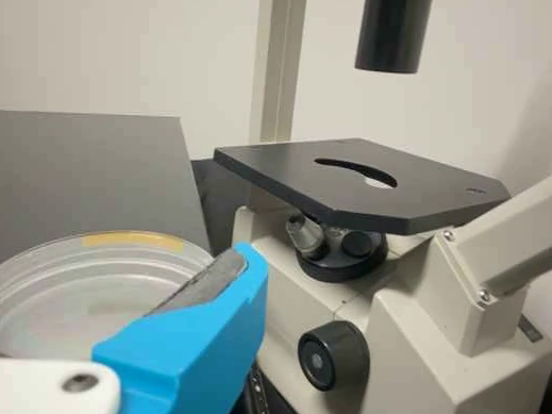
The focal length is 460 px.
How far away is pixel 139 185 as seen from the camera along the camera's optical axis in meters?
0.367

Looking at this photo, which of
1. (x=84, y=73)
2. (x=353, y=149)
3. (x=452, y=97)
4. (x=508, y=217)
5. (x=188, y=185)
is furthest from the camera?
(x=84, y=73)

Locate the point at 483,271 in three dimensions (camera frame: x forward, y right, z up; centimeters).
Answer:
(28.1, 12.2, -3.8)

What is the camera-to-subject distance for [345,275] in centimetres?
36.3

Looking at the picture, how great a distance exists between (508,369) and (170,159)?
0.324 metres

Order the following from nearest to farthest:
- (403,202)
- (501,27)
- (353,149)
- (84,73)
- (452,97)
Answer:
(403,202) → (353,149) → (501,27) → (452,97) → (84,73)

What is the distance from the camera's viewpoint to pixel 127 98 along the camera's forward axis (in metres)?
1.007

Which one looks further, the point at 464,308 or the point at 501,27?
the point at 501,27

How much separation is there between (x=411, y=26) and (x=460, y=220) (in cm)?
13.5

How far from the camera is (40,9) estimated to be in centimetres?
92.6

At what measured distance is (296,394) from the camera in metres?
0.367

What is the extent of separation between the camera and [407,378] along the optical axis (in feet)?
0.959

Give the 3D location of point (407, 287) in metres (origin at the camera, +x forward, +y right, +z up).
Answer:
(0.318, 0.089, -0.055)

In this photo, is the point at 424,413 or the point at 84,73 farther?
the point at 84,73

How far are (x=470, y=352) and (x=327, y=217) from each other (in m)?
0.119

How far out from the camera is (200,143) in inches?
42.41

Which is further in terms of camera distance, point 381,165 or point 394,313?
point 381,165

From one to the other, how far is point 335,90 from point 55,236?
0.758m

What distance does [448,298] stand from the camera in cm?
29.3

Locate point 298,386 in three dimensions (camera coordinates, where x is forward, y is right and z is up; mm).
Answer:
(368, 17, -143)

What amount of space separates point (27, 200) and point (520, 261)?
0.315m

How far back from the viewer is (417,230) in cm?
28.8

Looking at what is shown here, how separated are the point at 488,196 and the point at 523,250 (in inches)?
3.42
